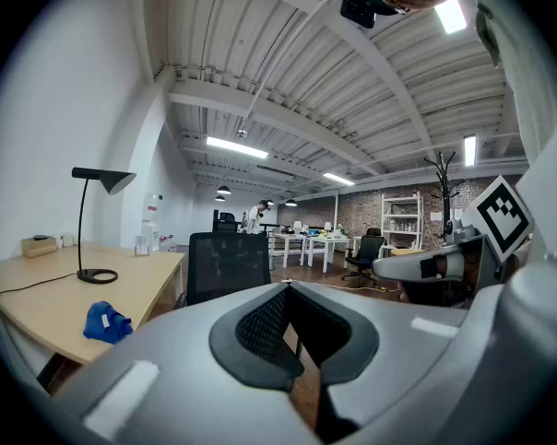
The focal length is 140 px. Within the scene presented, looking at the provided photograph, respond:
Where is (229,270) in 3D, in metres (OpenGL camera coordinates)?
(-0.292, -0.284, -0.781)

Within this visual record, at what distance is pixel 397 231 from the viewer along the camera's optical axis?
2.889m

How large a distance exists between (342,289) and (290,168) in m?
3.755

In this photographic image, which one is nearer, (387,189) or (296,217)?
(387,189)

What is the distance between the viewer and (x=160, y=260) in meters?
0.760

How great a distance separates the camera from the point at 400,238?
3.079 meters

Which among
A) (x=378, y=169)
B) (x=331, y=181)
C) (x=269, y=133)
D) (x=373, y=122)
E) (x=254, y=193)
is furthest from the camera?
(x=254, y=193)

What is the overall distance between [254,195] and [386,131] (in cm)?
485.1

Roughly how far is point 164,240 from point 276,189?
4.396 metres

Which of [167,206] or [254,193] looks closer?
[167,206]

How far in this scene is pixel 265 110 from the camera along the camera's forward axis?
176.6 cm

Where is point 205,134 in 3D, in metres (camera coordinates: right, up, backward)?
(-1.779, 2.096, -2.769)

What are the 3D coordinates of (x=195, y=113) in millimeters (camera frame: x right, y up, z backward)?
(-1654, 2090, -2043)

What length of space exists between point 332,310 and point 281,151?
4076 mm

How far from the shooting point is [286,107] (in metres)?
1.944

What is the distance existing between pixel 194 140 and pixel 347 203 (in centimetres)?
551.6

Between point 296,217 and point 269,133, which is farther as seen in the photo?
point 296,217

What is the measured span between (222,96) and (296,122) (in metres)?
1.241

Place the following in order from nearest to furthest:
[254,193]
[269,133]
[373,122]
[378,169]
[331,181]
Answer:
[373,122], [269,133], [378,169], [331,181], [254,193]

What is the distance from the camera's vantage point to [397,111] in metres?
1.408

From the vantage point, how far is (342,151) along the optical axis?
2.606m

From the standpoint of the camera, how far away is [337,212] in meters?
5.440

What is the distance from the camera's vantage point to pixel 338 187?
527.0 centimetres
